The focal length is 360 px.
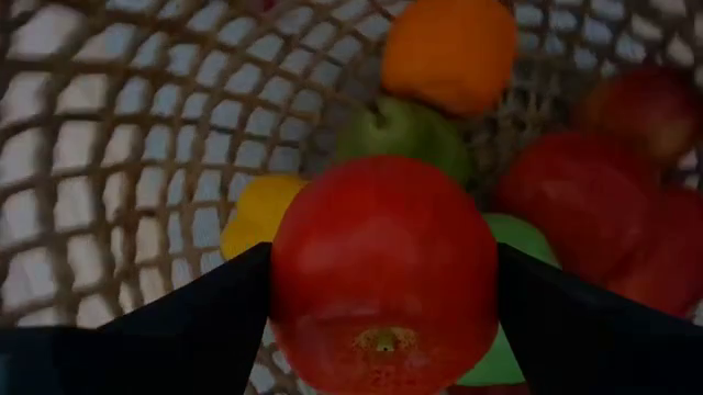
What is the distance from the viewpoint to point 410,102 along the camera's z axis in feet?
0.611

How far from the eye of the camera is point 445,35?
0.592 feet

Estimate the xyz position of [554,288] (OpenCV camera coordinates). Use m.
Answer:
(0.043, 0.019, 0.076)

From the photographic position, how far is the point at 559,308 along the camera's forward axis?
0.074m

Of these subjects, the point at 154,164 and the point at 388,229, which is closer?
the point at 388,229

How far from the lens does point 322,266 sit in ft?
0.324

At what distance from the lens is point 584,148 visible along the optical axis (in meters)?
0.173

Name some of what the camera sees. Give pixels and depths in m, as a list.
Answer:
- red apple (382, 273): 0.095 m

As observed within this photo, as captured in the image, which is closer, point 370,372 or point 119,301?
point 370,372

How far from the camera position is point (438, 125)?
0.620 ft

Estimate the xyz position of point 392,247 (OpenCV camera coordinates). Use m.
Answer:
(0.011, 0.013, 0.096)

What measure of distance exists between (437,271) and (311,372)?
0.050m

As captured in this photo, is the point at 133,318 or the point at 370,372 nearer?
the point at 133,318

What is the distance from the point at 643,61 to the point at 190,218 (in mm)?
278

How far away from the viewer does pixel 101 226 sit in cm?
16.2

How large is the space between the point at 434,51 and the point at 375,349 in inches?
5.91

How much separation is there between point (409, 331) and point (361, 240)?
2.9 cm

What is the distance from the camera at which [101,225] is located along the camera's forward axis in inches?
6.37
